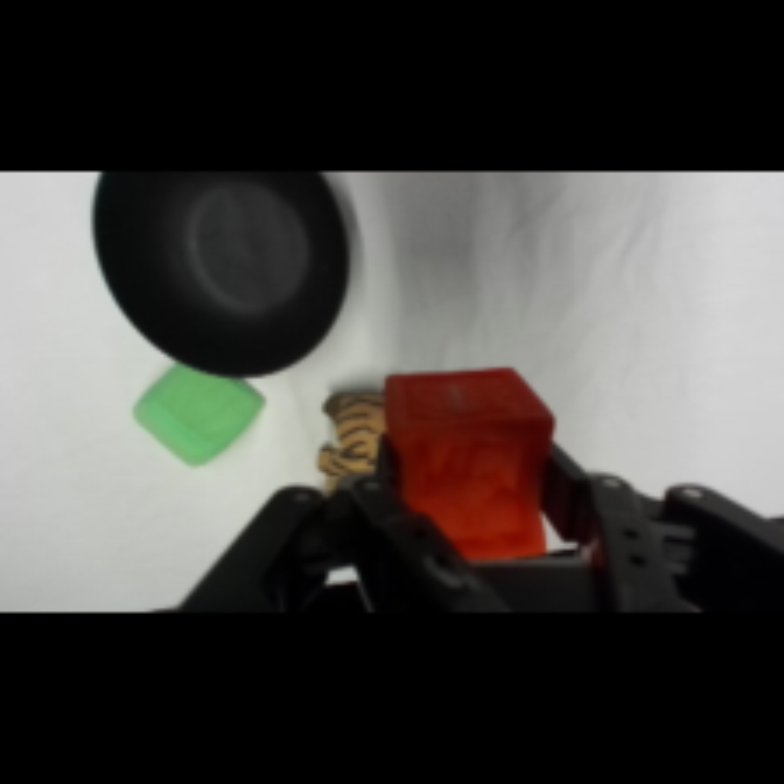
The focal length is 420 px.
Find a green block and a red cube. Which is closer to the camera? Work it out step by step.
Green block: at (201, 414), depth ~ 36.5 cm
Red cube: at (467, 460), depth ~ 13.7 cm
Compare the depths: 13.7 < 36.5
Closer: red cube
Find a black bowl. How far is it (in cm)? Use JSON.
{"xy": [222, 267], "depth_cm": 34.8}
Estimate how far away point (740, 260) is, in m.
0.33
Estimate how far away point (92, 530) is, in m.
0.46
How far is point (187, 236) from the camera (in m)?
0.34
